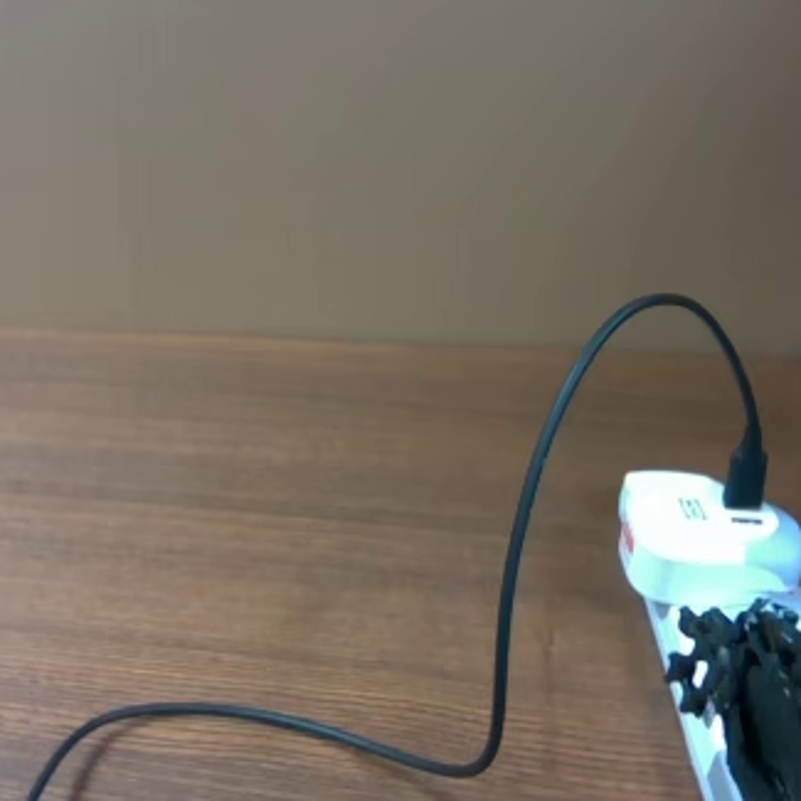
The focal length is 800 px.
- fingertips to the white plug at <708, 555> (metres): 0.276
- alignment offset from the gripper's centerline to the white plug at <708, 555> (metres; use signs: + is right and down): [0.149, 0.136]
